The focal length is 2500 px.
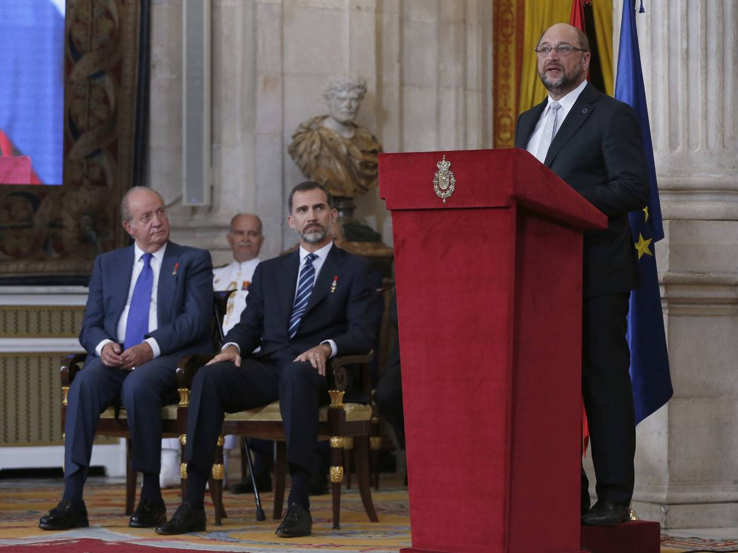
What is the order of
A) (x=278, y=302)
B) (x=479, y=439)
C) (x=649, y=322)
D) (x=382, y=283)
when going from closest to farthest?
(x=479, y=439), (x=649, y=322), (x=278, y=302), (x=382, y=283)

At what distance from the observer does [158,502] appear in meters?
9.85

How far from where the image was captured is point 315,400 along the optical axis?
959 centimetres

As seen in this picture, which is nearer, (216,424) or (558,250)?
(558,250)

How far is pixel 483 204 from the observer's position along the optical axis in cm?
549

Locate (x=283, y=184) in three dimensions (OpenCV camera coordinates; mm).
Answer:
(-521, -567, 15272)

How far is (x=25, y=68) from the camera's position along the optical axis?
49.5 ft

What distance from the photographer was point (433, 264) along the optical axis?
5637mm

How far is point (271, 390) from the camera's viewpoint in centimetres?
1001

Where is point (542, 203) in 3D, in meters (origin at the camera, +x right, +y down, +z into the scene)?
(0.39, -0.16, 5.56)

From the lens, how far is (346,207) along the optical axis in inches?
582

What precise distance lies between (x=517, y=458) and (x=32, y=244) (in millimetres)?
9577

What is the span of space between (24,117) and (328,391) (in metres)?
5.81

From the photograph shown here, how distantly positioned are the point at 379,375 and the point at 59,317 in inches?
81.2

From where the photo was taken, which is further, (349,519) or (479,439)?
(349,519)

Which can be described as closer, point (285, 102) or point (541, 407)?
point (541, 407)

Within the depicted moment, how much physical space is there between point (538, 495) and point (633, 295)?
2.98m

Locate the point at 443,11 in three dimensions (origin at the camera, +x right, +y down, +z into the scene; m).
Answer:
(0.48, -1.71, 16.06)

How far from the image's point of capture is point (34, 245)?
1492 centimetres

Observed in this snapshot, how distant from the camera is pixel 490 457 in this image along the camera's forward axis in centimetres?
551

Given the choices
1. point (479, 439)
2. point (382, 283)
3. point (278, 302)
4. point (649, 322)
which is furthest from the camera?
point (382, 283)

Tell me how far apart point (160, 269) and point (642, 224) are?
2.84m

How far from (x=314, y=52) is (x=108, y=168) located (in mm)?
1466
